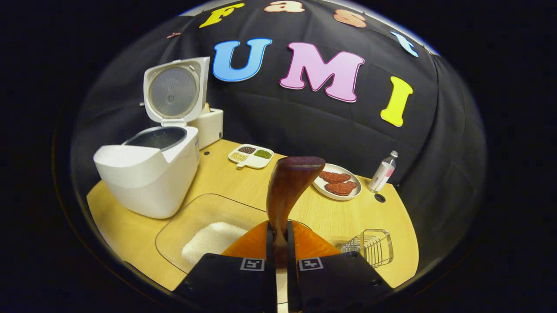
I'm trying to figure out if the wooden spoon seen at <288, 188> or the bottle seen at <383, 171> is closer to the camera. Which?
the wooden spoon
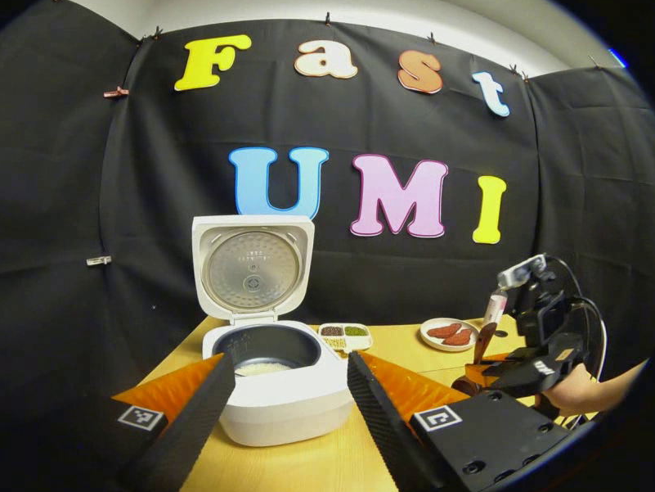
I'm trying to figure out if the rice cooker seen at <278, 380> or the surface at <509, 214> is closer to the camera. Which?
the rice cooker seen at <278, 380>
